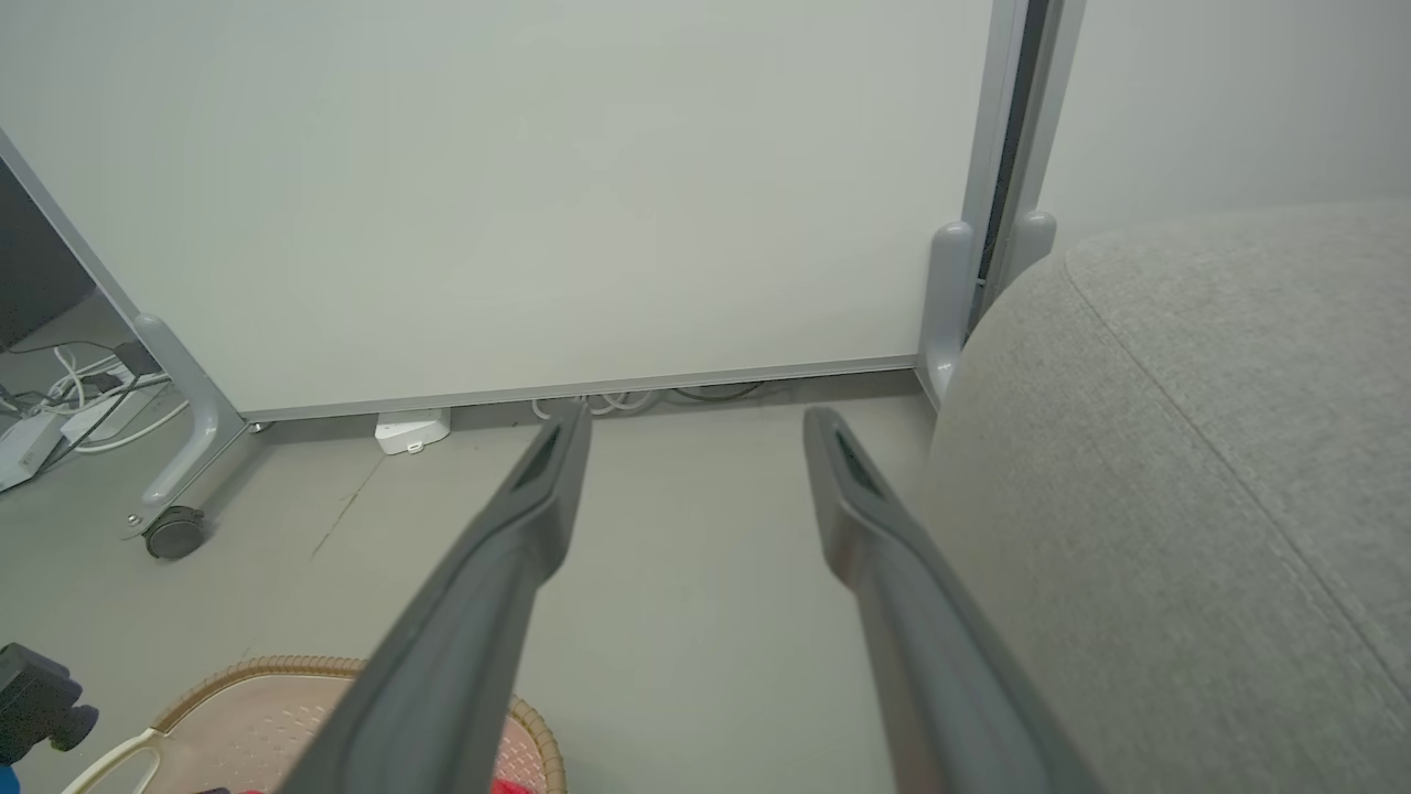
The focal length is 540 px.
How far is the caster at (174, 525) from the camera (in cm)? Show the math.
True span ≈ 6.6 cm
Edges: (174, 505), (174, 559)
Span in the image = 559 - 505 = 54 px
Depth = focal length × true span / span in the image = 540 × 6.6 / 54 = 66.0 cm
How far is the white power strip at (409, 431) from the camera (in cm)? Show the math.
True span ≈ 10.0 cm
Edges: (374, 435), (450, 428)
Span in the image = √((450 - 374)² + (435 - 428)²) = 76 px
Depth = focal length × true span / span in the image = 540 × 10.0 / 76 = 71.1 cm
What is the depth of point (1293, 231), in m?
0.239
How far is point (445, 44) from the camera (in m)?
0.452
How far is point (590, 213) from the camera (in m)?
0.544
